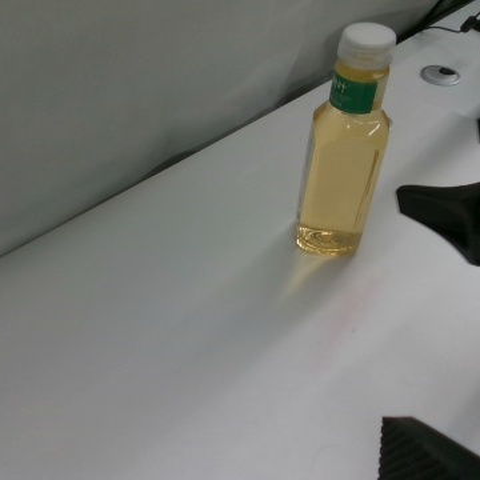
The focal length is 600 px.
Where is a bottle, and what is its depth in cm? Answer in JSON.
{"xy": [348, 138], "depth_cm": 45.8}
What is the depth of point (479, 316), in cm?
46.0
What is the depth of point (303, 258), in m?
0.505
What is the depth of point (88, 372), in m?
0.445
